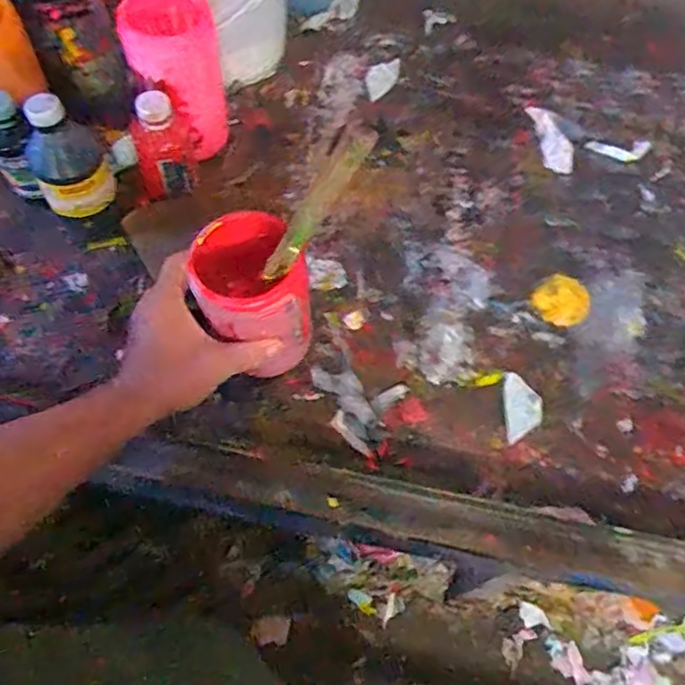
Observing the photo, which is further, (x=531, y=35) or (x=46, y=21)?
(x=531, y=35)

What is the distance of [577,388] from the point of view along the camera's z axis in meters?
0.662

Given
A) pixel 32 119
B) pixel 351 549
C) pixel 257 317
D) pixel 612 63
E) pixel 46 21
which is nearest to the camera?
pixel 257 317

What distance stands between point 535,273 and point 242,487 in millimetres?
404

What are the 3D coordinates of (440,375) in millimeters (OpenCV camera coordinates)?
(102, 34, 662)

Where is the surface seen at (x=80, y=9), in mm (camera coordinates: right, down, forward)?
(-283, -359, 682)

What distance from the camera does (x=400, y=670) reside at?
1.501 meters

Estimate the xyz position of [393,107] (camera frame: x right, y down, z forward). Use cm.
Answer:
(6.8, -31.7, 85.4)

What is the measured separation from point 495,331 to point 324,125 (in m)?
0.363

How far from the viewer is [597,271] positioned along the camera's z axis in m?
0.735

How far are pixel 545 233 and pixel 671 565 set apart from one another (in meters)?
0.383

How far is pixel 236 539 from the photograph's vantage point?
62.0 centimetres

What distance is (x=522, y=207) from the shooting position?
774mm

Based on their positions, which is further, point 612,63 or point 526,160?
point 612,63

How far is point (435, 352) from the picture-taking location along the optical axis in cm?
67.4

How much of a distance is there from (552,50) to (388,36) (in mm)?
238

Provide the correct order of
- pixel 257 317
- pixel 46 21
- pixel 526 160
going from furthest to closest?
pixel 526 160, pixel 46 21, pixel 257 317

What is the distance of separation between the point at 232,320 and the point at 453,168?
0.410 metres

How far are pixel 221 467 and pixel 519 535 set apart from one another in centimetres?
29.3

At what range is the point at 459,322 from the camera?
0.690m

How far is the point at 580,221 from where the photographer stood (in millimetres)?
768

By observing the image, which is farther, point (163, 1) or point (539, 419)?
point (163, 1)

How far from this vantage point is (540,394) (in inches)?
25.66
